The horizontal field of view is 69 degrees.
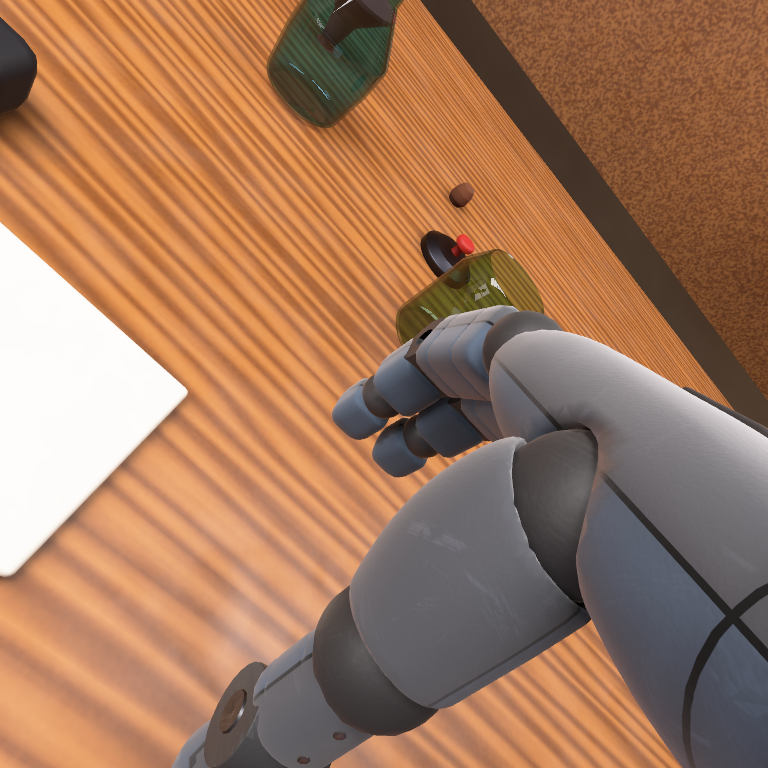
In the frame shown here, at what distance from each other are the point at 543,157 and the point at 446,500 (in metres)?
2.472

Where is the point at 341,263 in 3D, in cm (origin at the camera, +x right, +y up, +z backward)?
(-4.1, 11.7, -53.7)

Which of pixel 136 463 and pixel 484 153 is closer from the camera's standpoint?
pixel 136 463

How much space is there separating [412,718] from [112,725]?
234 mm

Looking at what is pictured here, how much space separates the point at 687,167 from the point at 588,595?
173.2 cm

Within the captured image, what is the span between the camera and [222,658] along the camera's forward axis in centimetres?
29.4

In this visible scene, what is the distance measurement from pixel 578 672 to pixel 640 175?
142.5 centimetres

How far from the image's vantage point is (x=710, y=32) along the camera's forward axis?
130.8cm

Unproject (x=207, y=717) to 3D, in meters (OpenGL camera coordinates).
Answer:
(-0.088, -0.167, -0.277)

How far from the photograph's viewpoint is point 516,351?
0.101 m

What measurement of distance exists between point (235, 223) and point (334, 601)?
1.375 ft

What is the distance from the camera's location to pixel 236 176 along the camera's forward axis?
486mm

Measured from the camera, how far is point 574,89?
1.457 meters

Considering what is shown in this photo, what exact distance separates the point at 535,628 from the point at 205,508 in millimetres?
288

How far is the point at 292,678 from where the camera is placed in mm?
90

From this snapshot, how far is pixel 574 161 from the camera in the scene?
88.26 inches

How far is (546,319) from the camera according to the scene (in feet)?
0.380

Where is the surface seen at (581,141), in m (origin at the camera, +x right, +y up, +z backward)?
(0.543, 0.667, -1.523)

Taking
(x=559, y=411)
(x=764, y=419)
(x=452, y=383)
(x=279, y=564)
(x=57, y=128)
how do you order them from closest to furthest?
(x=559, y=411) → (x=452, y=383) → (x=279, y=564) → (x=57, y=128) → (x=764, y=419)

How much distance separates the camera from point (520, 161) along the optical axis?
1.154m

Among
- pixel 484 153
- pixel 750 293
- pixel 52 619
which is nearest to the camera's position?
pixel 52 619

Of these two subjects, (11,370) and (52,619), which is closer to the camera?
(52,619)

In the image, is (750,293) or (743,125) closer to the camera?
(743,125)
